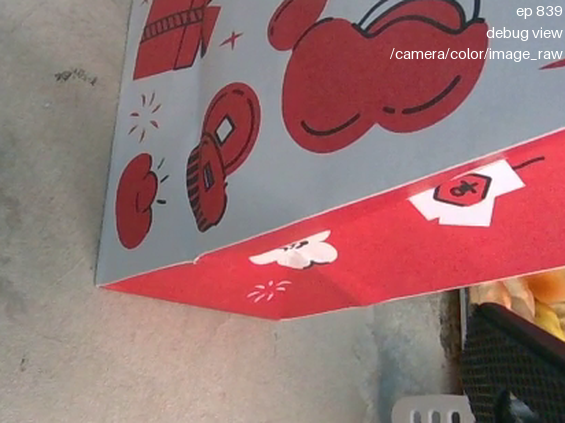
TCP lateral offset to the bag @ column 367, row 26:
41 mm right
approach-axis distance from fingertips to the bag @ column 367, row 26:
80 mm
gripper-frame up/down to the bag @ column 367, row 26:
36 mm up
